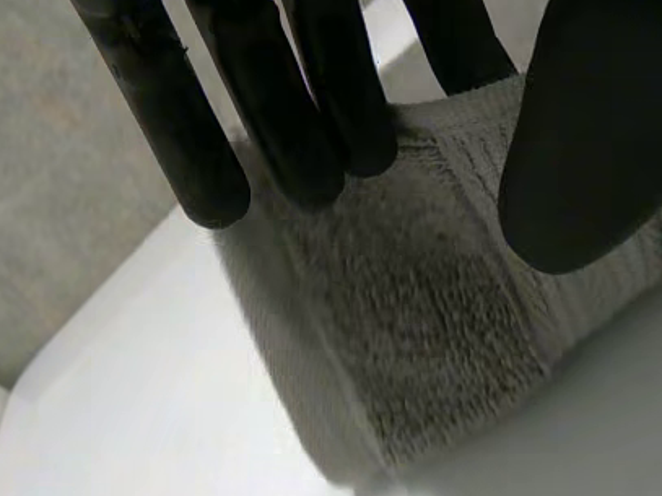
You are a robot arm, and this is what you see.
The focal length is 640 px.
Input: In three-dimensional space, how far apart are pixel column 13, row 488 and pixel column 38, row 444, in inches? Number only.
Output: 1.4
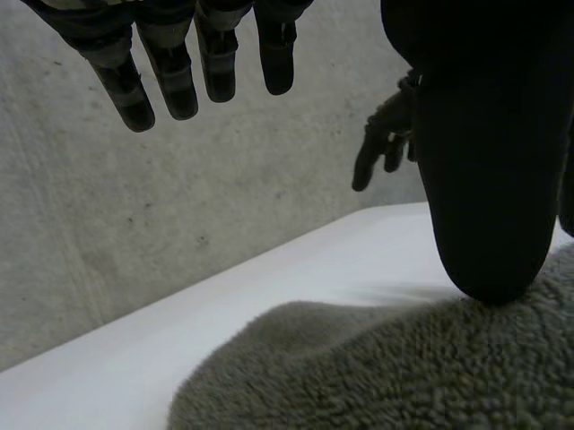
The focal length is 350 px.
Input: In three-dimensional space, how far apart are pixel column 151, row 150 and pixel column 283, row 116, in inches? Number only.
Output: 12.5
